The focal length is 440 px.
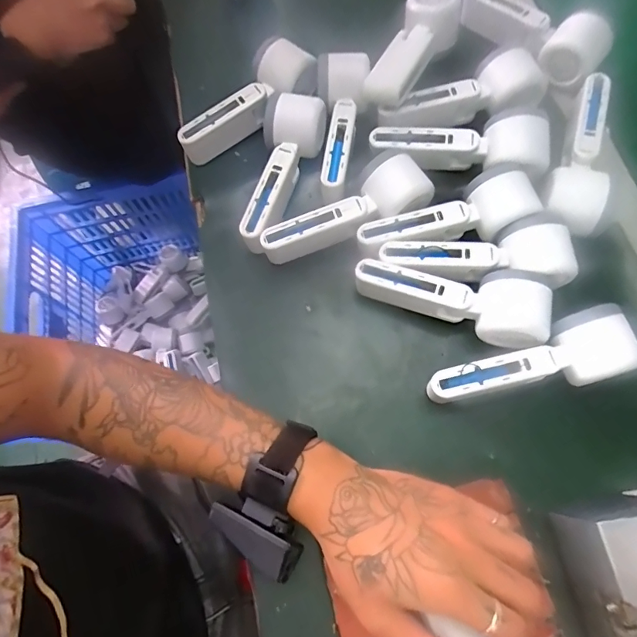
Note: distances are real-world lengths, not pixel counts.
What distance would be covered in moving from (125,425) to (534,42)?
1.757 ft

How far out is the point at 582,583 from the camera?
0.997 ft

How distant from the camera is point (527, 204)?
1.238 ft

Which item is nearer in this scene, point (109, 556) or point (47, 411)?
point (47, 411)

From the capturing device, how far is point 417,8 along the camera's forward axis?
1.491 feet

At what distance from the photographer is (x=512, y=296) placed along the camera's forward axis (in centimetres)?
35.6

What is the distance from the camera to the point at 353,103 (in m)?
0.429

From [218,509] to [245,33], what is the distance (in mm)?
616

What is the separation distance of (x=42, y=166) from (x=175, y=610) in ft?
2.341

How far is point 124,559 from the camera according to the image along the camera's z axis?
38.4 centimetres

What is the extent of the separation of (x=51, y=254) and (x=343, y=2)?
0.720 m

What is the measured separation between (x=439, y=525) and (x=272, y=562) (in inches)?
4.60

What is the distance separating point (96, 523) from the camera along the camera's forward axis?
14.80 inches

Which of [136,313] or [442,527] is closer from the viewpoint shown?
[442,527]

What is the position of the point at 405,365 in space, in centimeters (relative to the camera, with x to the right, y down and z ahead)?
(7.8, 4.2, 39.7)

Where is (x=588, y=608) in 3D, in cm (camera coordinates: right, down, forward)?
(18.4, 19.8, 30.2)

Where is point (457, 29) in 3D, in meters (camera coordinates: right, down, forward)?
(0.146, -0.303, 0.461)

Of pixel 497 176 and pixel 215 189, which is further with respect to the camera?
pixel 215 189

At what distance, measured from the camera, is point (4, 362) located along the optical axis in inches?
11.68

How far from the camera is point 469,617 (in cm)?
25.3

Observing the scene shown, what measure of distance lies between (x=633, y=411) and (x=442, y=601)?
9.50 inches

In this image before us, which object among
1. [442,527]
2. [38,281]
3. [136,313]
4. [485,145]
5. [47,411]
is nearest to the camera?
[442,527]

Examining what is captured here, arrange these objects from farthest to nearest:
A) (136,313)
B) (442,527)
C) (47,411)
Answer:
(136,313)
(47,411)
(442,527)
